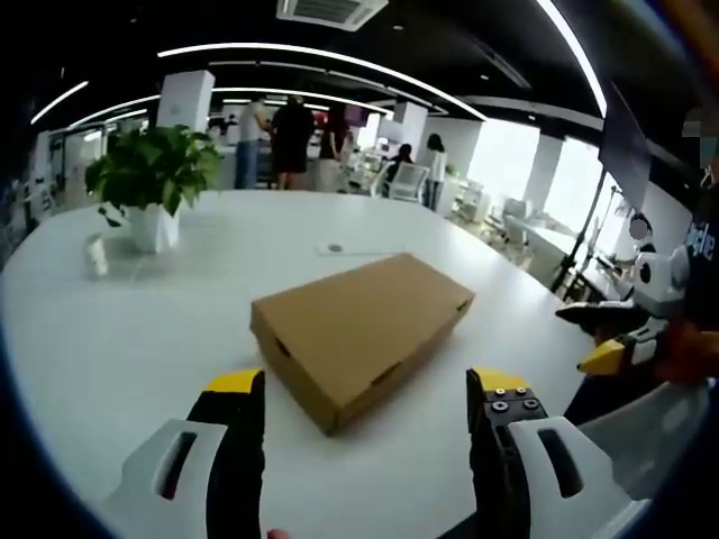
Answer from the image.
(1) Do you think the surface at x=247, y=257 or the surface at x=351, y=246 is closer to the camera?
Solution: Looks like the surface at x=247, y=257.
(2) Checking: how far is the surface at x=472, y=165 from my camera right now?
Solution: 5147 mm, roughly.
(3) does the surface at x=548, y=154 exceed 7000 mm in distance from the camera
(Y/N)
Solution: N.
